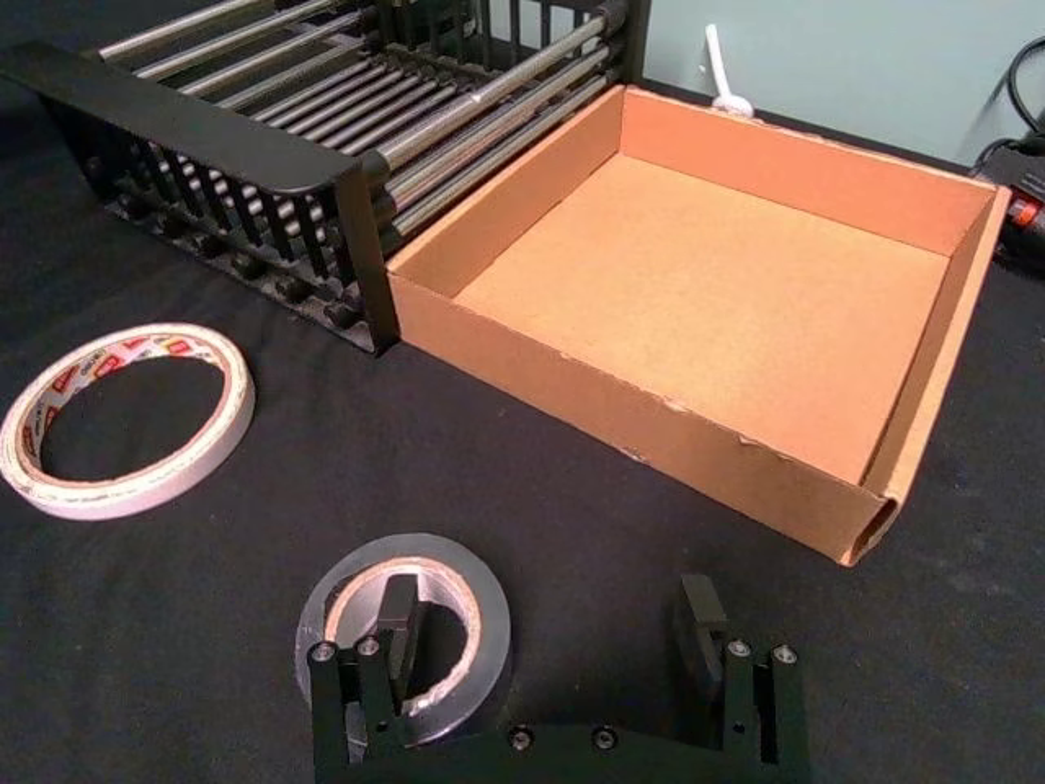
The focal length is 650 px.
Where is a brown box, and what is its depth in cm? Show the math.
Location: (622, 417)
Opposite edges: (449, 214), (946, 386)
Size in pixels = √((946 − 449)² + (386 − 214)²) = 526 px
True size ≈ 19.9 cm
Distance from the camera = focal length × true size / size in pixels = 650 × 19.9 / 526 = 24.6 cm
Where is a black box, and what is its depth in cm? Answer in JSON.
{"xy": [211, 139], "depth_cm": 22.9}
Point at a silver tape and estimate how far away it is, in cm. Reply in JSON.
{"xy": [480, 621], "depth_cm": 18.9}
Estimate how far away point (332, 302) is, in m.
0.27
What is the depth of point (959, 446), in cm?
24.2
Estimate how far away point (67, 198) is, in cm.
36.9
